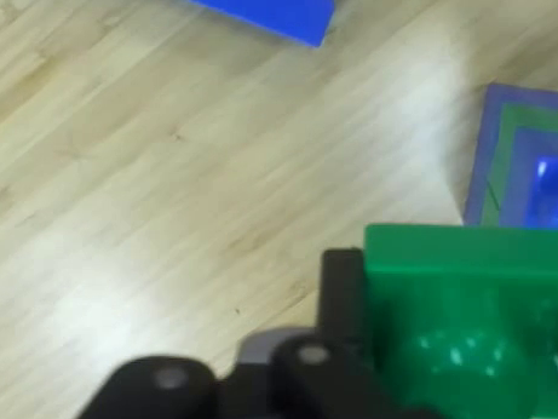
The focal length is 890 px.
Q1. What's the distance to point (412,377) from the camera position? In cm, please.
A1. 14.1 centimeters

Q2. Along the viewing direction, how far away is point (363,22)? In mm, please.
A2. 361 millimeters

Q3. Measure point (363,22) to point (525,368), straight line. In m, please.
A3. 0.243 meters

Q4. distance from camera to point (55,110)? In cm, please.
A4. 39.0 centimeters

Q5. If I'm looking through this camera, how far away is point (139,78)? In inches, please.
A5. 15.0 inches

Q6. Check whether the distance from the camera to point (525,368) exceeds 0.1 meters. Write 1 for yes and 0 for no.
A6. 1

